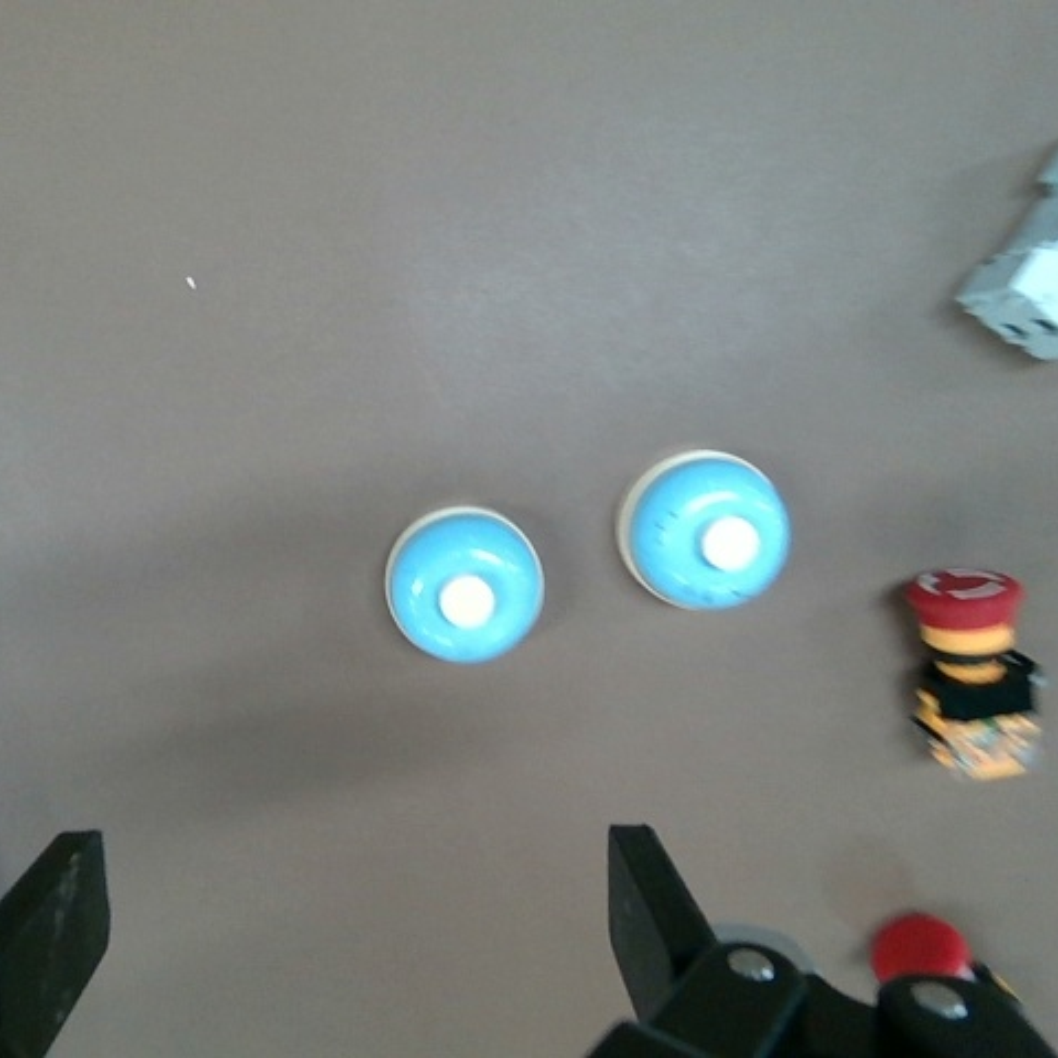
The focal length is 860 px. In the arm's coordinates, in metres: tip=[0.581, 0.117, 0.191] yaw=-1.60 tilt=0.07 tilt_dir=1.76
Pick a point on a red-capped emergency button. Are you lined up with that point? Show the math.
Red-capped emergency button: pixel (959, 600)
Spot straight below the gripper: (409, 631)
Offset right in the image: about 0.210 m
Offset up in the image: about 0.010 m
Image right, in the arm's axes = (cos(yaw), sin(yaw)) = (cos(-1.60), sin(-1.60)) = (-0.029, -1.000)
Image up, in the arm's axes = (-sin(yaw), cos(yaw)) = (1.000, -0.029)
Move = offset right * image right + offset up * image up = 0.210 * (-0.029, -1.000) + 0.010 * (1.000, -0.029) = (0.004, -0.210) m
Target = tip + move = (0.581, 0.117) + (0.004, -0.210) = (0.585, -0.093) m
Distance to move = sqrt(0.004^2 + (-0.210)^2) = 0.210 m
Lined up (within 0.02 m)? 0.210 >= 0.02, so no
